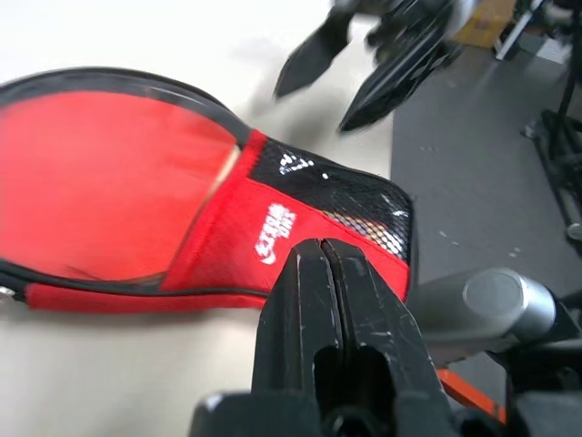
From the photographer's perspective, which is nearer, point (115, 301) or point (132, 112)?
point (115, 301)

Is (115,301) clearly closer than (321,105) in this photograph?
Yes

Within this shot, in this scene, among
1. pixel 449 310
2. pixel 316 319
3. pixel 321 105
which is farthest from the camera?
pixel 449 310

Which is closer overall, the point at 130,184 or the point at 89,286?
the point at 89,286

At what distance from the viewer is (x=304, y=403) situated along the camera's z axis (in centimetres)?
5.0

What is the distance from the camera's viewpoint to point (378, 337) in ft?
0.20

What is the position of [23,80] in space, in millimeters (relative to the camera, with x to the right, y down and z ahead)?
(-167, -89, 225)

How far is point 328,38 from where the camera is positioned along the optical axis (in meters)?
0.26

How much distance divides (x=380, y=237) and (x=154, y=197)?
12.5cm

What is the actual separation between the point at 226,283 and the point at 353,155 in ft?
0.51

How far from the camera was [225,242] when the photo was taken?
174 millimetres

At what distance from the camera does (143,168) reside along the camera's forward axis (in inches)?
8.12

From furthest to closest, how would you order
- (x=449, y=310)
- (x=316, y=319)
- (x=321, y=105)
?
(x=449, y=310) > (x=321, y=105) > (x=316, y=319)

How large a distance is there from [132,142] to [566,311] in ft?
1.30

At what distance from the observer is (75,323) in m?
0.16

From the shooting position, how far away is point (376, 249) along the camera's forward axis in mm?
192

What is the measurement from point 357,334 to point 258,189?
146 mm

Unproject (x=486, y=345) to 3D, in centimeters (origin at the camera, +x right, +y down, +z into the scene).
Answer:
(20.6, 12.9, 36.7)

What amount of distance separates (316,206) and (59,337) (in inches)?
5.43

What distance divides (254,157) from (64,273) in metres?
0.12

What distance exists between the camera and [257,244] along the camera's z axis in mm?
177

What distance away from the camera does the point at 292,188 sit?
0.678 feet

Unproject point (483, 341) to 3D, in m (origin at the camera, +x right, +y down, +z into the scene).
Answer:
(0.202, 0.125, 0.366)
